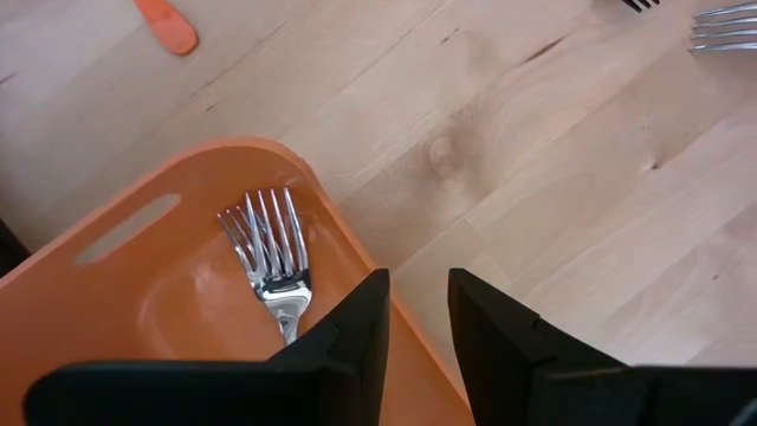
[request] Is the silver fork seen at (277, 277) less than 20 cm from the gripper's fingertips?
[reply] yes
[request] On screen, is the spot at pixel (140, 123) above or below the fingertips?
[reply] above
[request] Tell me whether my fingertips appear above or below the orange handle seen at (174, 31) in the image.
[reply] below
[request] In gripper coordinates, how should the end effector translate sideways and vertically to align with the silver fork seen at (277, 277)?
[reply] 6.5 cm left, then 4.2 cm down
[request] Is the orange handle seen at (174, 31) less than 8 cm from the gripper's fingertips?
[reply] no
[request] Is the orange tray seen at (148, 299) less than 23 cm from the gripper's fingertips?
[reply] yes
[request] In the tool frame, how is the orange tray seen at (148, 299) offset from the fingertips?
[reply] 13.4 cm left, then 5.4 cm down, then 7.7 cm forward
